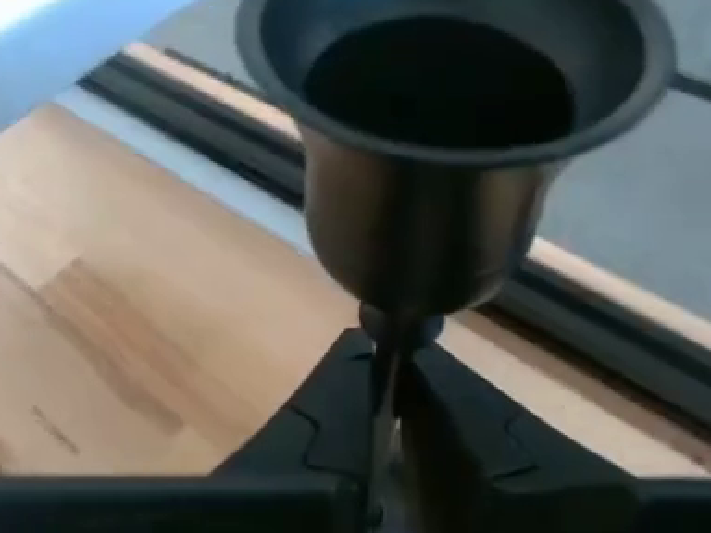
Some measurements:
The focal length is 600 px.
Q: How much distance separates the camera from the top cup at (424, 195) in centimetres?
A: about 6.7 cm
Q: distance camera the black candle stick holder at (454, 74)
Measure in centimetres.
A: about 9.2 cm
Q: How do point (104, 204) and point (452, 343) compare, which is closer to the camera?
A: point (452, 343)
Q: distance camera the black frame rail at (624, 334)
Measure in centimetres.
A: about 20.3 cm
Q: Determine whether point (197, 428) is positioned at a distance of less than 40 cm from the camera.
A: yes
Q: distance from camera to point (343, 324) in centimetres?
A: about 22.7 cm
